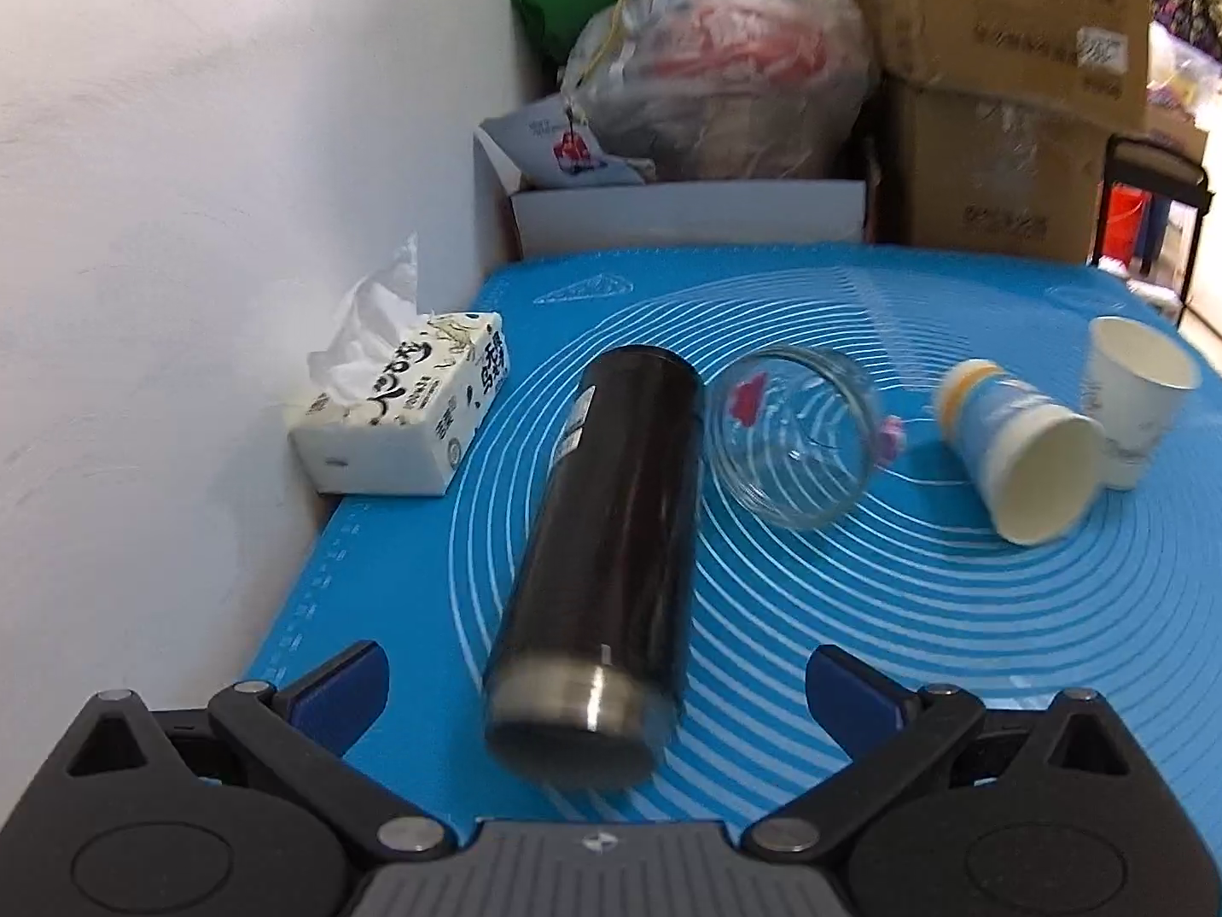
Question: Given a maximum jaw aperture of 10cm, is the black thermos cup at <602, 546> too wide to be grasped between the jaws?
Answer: No.

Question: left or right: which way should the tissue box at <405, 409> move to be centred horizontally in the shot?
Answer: Right.

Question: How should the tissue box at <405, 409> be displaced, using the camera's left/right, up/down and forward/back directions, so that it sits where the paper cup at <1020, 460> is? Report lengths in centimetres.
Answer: Right by 27.7cm, down by 2.9cm and back by 7.9cm.

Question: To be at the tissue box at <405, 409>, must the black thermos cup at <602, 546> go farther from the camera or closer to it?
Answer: Farther.

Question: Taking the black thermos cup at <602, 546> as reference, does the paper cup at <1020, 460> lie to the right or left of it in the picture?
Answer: Right.

